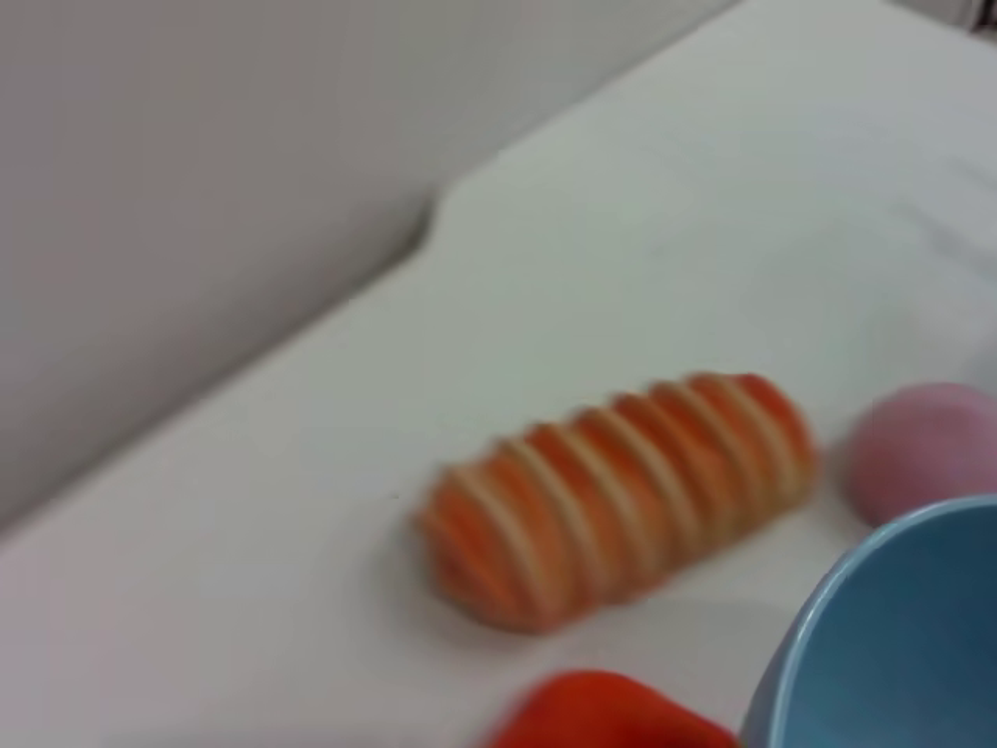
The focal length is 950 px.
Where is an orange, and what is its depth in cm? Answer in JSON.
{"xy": [606, 712], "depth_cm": 23.4}
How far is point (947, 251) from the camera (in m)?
0.47
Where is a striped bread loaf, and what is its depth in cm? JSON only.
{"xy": [617, 496], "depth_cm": 30.0}
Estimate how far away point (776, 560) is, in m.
0.34
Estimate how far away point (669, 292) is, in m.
0.43
